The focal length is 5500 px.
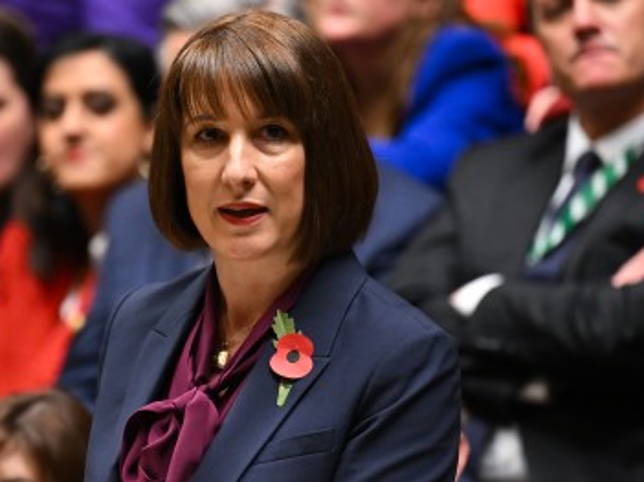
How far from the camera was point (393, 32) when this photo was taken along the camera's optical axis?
33.8ft

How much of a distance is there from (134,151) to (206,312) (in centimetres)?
499

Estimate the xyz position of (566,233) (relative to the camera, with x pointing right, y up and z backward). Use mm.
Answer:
(401, 12, -9057)

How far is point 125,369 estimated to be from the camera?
506 centimetres

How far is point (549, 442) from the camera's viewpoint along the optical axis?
872 cm

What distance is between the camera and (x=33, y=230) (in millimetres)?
10079

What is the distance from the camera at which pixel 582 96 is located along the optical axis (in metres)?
9.15

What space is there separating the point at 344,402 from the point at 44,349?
16.8 feet

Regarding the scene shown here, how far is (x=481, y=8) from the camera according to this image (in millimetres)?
11218

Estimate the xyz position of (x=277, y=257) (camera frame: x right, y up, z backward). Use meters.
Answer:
(-0.04, -0.01, -4.89)

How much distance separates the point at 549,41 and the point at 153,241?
0.75m

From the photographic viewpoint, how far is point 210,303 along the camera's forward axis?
16.6 ft

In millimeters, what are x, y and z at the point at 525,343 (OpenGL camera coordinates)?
(319, -161, -8639)

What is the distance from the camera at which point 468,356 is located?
8.81 m

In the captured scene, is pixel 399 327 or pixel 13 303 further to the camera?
pixel 13 303

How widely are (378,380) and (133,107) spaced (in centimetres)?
526

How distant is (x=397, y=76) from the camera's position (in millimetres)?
10369

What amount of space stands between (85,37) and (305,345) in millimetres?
5360

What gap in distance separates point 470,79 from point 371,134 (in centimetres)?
33

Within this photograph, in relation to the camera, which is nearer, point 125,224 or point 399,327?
point 399,327
